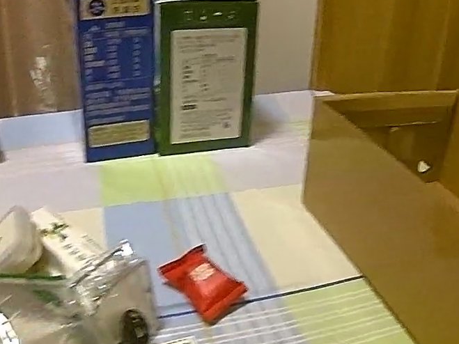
If every pixel's x is replaced by image width minus x, does the red snack packet at (x=204, y=284) then sit to the right or left of the silver foil pouch?

left

If the image is cropped to the columns between its right edge and the white charger's center, is the red snack packet at (x=204, y=284)'s center inside the crop?

yes

Would it be wrong to say the white charger is in the left half of the picture?

no

If one arm comes in from the left edge of the photo and another from the right, which arm is nearer to the silver foil pouch, right or left?

left

